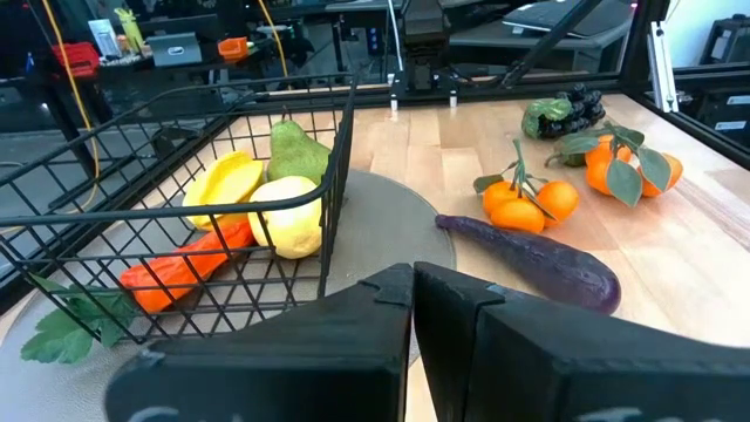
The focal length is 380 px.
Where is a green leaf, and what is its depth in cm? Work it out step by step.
Pixel: (624, 177)
Opposite edges: (615, 196), (633, 168)
Apparent size = sqrt((633 - 615)^2 + (196 - 168)^2) = 33 px
Real size: about 3.3 cm
Distance from the camera = focal length * real size / apparent size = 380 * 3.3 / 33 = 38.0 cm
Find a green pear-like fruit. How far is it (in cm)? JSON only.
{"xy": [298, 152], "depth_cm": 36.8}
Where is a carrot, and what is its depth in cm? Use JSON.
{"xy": [170, 269], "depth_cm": 29.2}
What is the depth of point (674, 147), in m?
0.489
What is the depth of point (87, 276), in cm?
35.4
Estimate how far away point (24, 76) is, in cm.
226.3
